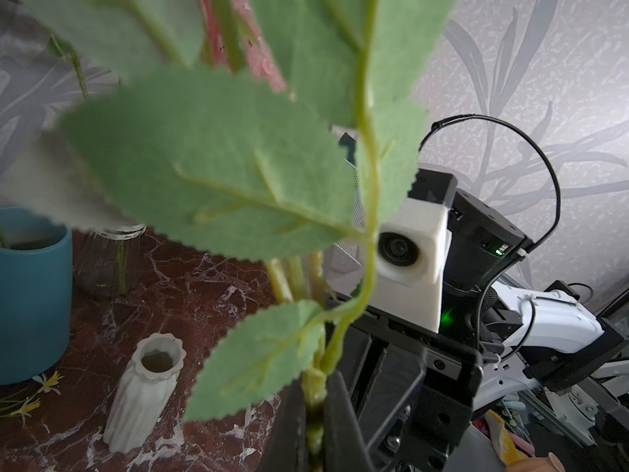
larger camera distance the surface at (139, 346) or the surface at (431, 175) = surface at (139, 346)
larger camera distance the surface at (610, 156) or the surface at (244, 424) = surface at (610, 156)
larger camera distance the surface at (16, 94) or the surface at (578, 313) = surface at (16, 94)
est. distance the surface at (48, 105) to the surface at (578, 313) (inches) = 33
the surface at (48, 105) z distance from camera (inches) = 17
